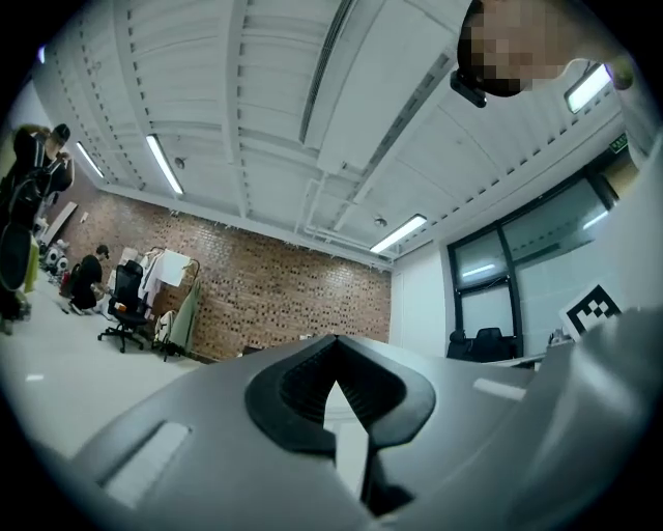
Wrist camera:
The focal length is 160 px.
camera-nearest of point (383, 332) and point (364, 134): Point (364, 134).
farther item, point (232, 230) vs point (380, 183): Point (232, 230).
Euclidean point (321, 272)–point (397, 271): 1.7 m.
